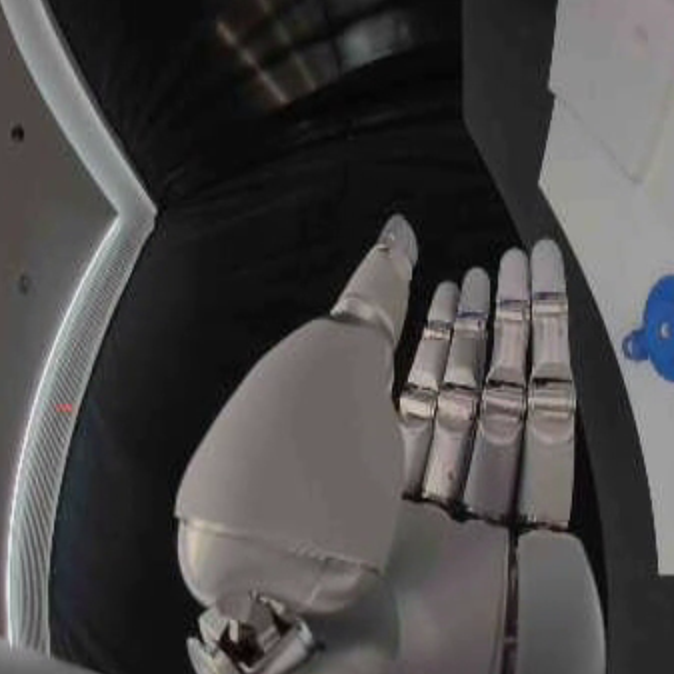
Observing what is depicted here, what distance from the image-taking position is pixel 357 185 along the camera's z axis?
100.7 centimetres

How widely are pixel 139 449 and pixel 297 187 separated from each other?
41.94 inches

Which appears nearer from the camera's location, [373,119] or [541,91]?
[541,91]

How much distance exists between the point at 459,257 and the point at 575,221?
0.540 meters

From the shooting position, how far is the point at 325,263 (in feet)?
2.893

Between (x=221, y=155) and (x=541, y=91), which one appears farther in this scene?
(x=221, y=155)

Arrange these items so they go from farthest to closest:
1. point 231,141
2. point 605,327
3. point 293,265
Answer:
point 231,141, point 293,265, point 605,327

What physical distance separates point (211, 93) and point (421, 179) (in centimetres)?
112.0

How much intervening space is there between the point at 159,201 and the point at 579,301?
2136 millimetres

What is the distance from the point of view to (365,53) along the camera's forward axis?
0.969 m

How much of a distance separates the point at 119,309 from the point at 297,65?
139.2cm

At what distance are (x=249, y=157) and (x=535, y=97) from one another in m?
1.466

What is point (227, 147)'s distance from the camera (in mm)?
1337

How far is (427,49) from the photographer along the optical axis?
0.811 meters

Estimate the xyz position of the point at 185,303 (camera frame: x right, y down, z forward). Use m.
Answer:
(-0.645, -0.116, 1.053)

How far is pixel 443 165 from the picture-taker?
920mm

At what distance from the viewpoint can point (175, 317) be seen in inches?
40.98

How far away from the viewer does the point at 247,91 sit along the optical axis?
1116 mm

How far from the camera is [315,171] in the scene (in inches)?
45.08

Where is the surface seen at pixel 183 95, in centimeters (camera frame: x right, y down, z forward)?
(-83.3, -101.2, 109.7)

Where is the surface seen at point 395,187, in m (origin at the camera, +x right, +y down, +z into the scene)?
(0.211, -0.451, 0.939)

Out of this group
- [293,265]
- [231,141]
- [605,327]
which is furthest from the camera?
[231,141]

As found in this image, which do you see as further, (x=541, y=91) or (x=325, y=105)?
(x=325, y=105)
